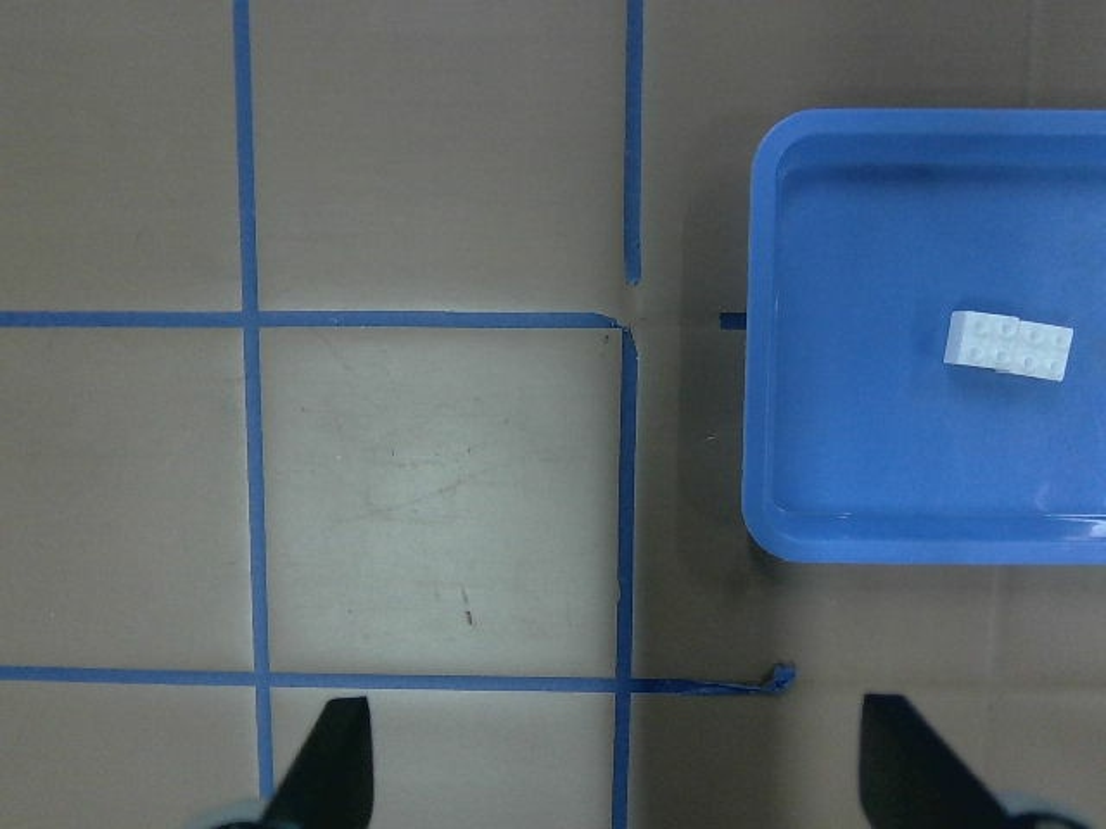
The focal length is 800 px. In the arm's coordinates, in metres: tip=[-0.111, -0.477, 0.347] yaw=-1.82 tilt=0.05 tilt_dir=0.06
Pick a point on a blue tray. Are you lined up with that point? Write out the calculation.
Blue tray: at (901, 216)
Spot straight below the gripper: (590, 470)
Gap right in the picture: about 0.194 m
Gap up in the picture: about 0.155 m
Picture right, in the arm's axes = (cos(yaw), sin(yaw)) = (cos(-1.82), sin(-1.82)) = (-0.247, -0.969)
Picture up, in the arm's axes = (-sin(yaw), cos(yaw)) = (0.969, -0.247)
Move = gap right * picture right + gap up * picture up = 0.194 * (-0.247, -0.969) + 0.155 * (0.969, -0.247) = (0.102, -0.226) m
Target = tip + move = (-0.111, -0.477) + (0.102, -0.226) = (-0.009, -0.703) m
Length of the move = sqrt(0.102^2 + (-0.226)^2) = 0.248 m
Lined up (within 0.02 m)? 0.248 >= 0.02, so no
